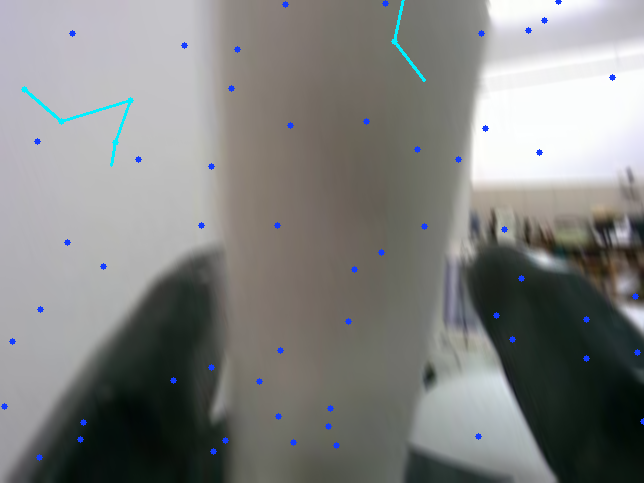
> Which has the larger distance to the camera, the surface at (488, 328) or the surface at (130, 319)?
the surface at (488, 328)
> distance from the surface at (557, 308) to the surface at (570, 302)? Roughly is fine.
2 millimetres
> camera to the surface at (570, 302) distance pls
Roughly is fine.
65 millimetres
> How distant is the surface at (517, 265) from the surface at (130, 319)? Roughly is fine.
68 millimetres
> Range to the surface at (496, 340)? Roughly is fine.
82 millimetres
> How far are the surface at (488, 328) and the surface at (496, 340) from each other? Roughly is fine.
3 millimetres
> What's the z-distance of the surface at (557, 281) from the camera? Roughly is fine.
68 millimetres
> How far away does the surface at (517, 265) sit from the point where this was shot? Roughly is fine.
76 millimetres
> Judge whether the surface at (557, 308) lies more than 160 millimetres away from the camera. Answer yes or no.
no
